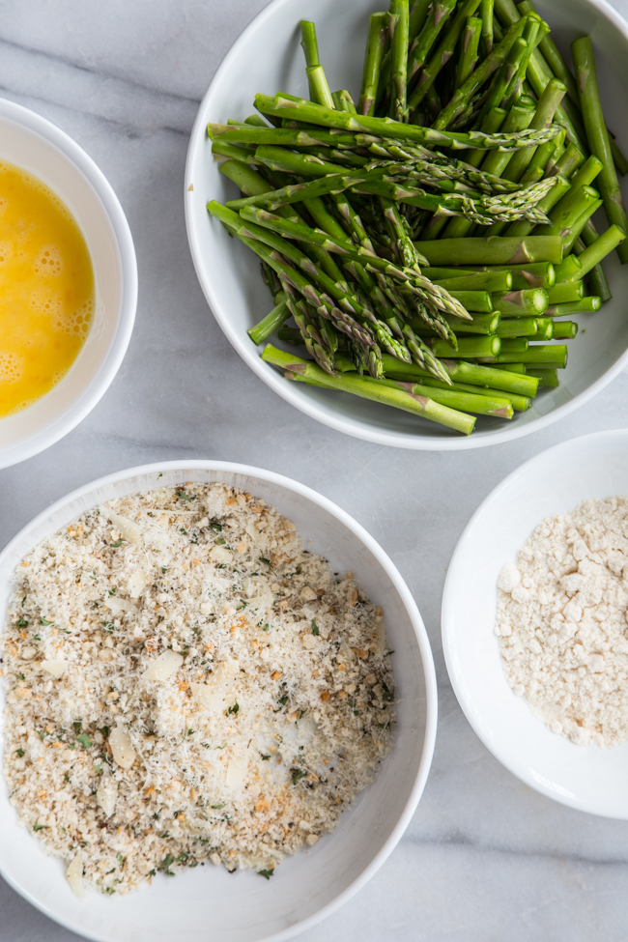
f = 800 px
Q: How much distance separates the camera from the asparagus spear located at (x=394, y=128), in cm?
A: 34.7
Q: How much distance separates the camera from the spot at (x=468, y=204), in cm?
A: 34.7
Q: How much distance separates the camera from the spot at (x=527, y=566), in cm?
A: 39.7
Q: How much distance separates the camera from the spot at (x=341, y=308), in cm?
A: 35.9
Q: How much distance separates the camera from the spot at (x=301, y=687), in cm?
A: 37.9
